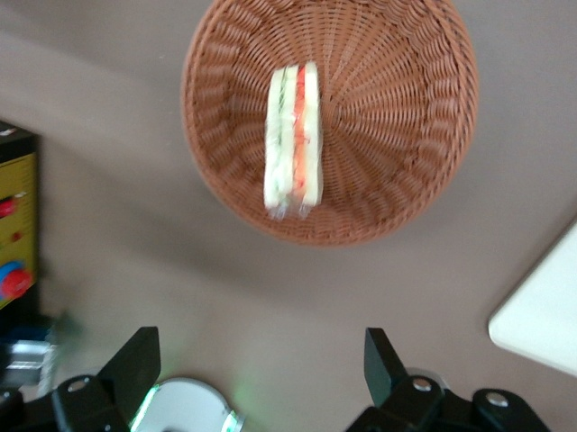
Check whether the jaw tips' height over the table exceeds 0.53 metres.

Nope.

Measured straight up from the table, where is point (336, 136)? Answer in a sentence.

It's 0.016 metres up.

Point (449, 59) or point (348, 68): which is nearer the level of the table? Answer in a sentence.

It's point (348, 68).

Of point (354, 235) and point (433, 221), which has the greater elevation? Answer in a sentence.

Point (354, 235) is higher.

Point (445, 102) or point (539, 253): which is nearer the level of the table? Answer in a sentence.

It's point (539, 253).

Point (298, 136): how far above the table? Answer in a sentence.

It's 0.090 metres up.

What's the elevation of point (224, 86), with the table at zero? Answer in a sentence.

It's 0.017 metres up.

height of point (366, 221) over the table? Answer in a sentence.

It's 0.043 metres up.

